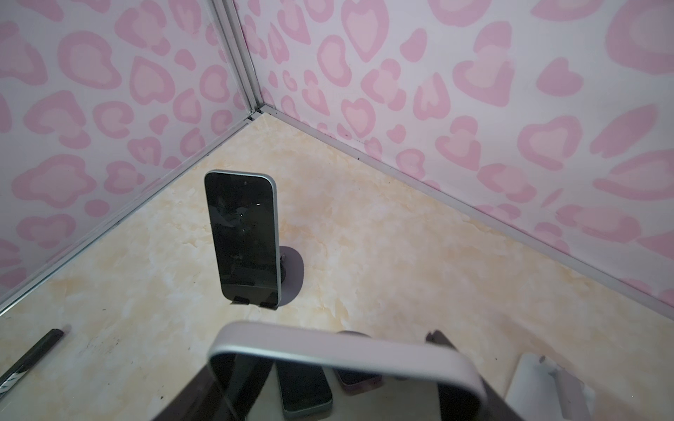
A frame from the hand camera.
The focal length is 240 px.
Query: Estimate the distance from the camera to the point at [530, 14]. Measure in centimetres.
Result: Roughly 21.9 cm from the viewpoint.
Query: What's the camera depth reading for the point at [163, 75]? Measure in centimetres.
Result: Looks like 42.8 cm.
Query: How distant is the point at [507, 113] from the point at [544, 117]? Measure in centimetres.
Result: I'd say 3.5 cm.
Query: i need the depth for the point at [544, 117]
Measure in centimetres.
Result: That's 26.1 cm.
